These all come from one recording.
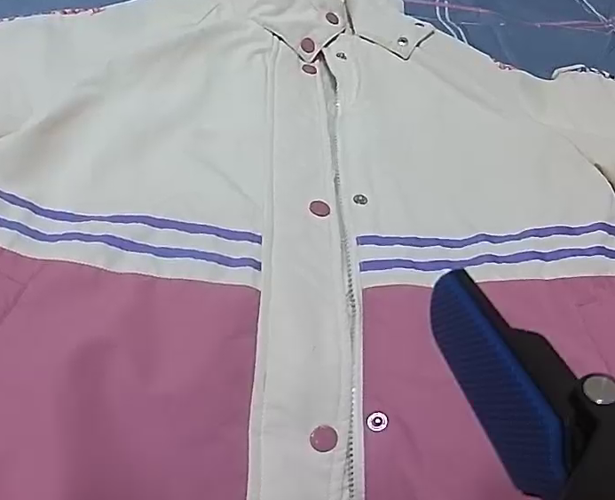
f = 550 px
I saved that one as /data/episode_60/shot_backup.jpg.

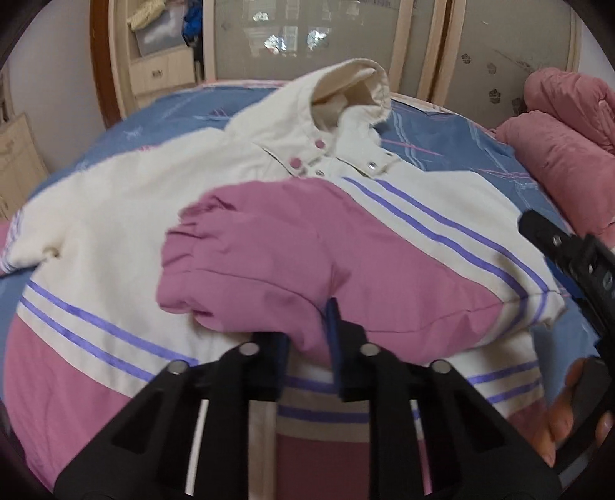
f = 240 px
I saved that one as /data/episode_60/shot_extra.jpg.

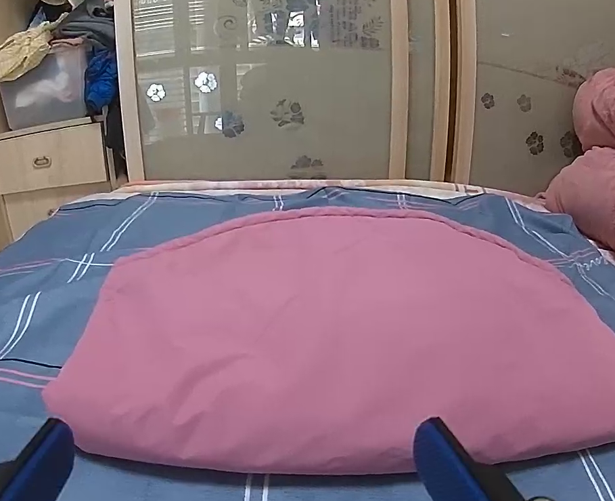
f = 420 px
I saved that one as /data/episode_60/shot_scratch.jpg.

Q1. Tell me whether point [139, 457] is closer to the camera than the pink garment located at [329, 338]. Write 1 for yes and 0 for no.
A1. 1

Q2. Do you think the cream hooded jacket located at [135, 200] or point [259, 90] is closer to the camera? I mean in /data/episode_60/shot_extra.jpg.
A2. the cream hooded jacket located at [135, 200]

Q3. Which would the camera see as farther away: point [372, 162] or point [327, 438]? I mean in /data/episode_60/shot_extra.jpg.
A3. point [372, 162]

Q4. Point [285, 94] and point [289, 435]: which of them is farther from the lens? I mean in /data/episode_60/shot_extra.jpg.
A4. point [285, 94]

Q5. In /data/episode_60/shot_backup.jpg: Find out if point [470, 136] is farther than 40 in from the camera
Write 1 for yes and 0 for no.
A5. 0

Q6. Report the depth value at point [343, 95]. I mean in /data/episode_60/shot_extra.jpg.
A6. 16.6 in

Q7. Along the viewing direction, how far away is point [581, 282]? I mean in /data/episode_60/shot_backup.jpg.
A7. 14.2 in

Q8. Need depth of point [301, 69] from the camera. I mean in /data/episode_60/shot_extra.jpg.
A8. 30.7 in

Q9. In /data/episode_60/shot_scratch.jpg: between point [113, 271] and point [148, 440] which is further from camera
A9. point [113, 271]

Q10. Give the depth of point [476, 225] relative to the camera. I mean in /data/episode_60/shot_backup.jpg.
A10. 15.3 in

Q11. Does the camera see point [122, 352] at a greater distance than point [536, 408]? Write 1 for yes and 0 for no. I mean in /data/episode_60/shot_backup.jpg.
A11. 1

